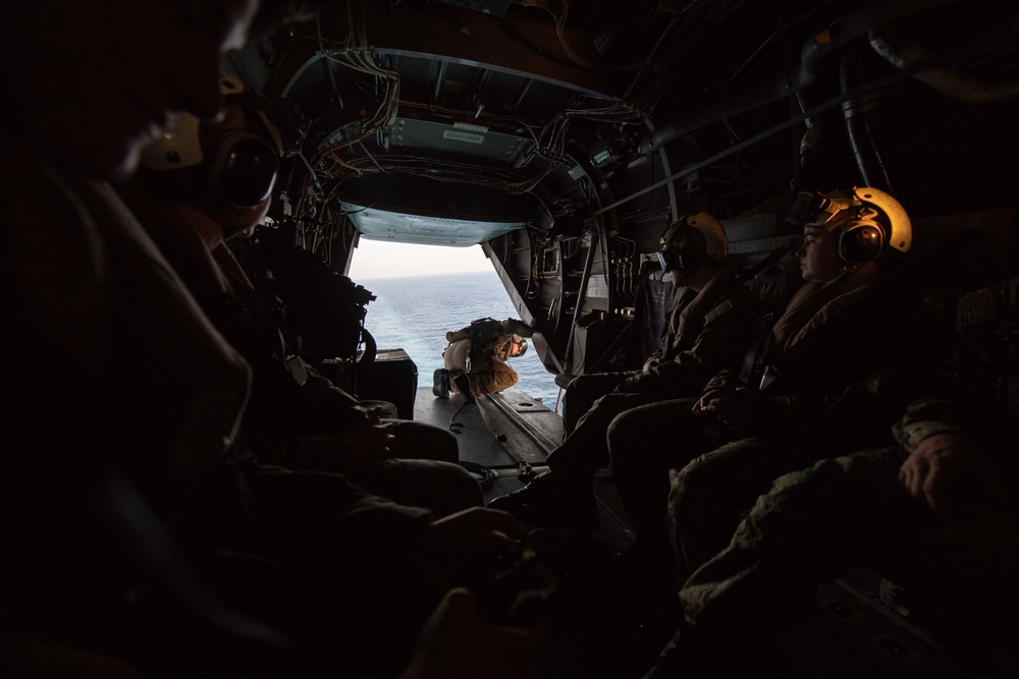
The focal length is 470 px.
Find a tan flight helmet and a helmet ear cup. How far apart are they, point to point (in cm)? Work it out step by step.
Tan flight helmet: pixel (224, 150), depth ≈ 85.8 cm
Helmet ear cup: pixel (243, 169), depth ≈ 86.0 cm
Gap in the image plane ≈ 4.7 cm
Depth gap = 86.0 − 85.8 = 0.2 cm
Total distance = √(gap in the image plane² + depth gap²) = √(4.7² + 0.2²) = 4.7 cm
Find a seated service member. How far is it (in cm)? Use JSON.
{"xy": [286, 388], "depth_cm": 101.6}
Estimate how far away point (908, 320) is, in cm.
118.7
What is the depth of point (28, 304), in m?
0.418
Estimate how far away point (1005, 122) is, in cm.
140.6
